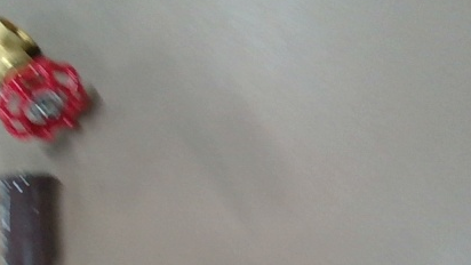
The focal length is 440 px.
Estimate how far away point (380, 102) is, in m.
0.239
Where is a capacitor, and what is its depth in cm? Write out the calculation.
Location: (29, 222)
Edges: (0, 224), (57, 224)
Size in the image = 57 - 0 = 57 px
Actual size ≈ 3.3 cm
Distance = focal length × actual size / size in the image = 440 × 3.3 / 57 = 25.5 cm
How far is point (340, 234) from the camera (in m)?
0.249
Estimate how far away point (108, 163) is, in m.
0.274
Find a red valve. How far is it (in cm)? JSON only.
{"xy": [39, 106], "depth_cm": 24.2}
